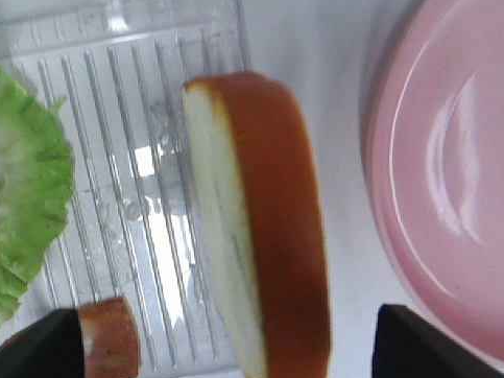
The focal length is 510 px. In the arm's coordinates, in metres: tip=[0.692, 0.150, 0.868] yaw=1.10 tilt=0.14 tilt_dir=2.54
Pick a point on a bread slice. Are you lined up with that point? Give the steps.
Bread slice: at (253, 165)
Going straight down, the gripper lands at: (216, 209)
Offset right in the picture ~ 0.006 m
Offset up in the picture ~ 0.042 m
Picture right, in the arm's axes = (cos(yaw), sin(yaw)) = (cos(1.10), sin(1.10)) = (0.454, 0.891)
Picture up, in the arm's axes = (-sin(yaw), cos(yaw)) = (-0.891, 0.454)
Move = offset right * picture right + offset up * picture up = 0.006 * (0.454, 0.891) + 0.042 * (-0.891, 0.454) = (-0.035, 0.024) m
New position = tip + move = (0.692, 0.150) + (-0.035, 0.024) = (0.657, 0.174) m
Distance to move = sqrt((-0.035)**2 + 0.024**2) = 0.042 m
Lined up (within 0.02 m)? 0.042 >= 0.02, so no
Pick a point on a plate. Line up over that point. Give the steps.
Plate: at (463, 158)
Going straight down, the gripper lands at: (216, 209)
Offset right in the picture ~ 0.119 m
Offset up in the picture ~ 0.028 m
Picture right, in the arm's axes = (cos(yaw), sin(yaw)) = (cos(1.10), sin(1.10)) = (0.454, 0.891)
Picture up, in the arm's axes = (-sin(yaw), cos(yaw)) = (-0.891, 0.454)
Move = offset right * picture right + offset up * picture up = 0.119 * (0.454, 0.891) + 0.028 * (-0.891, 0.454) = (0.029, 0.119) m
New position = tip + move = (0.692, 0.150) + (0.029, 0.119) = (0.721, 0.269) m
Distance to move = sqrt(0.029**2 + 0.119**2) = 0.122 m
Lined up to begin with (within 0.02 m)? 0.122 >= 0.02, so no
